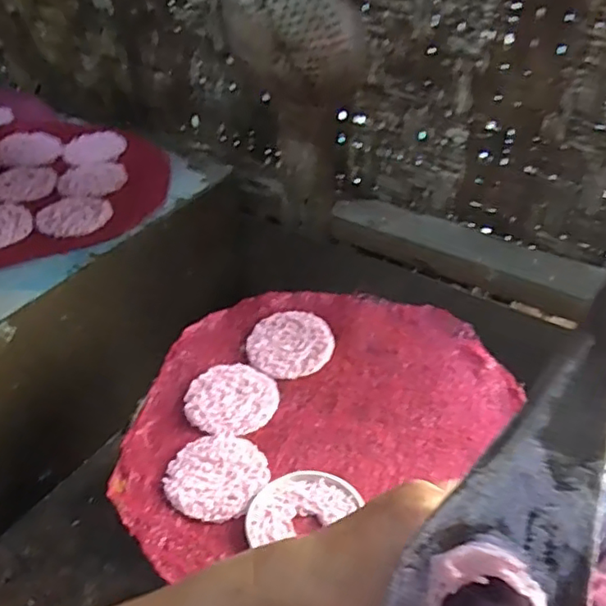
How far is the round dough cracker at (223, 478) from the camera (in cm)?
48.6
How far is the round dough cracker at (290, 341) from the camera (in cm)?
59.1
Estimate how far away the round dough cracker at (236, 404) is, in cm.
54.5
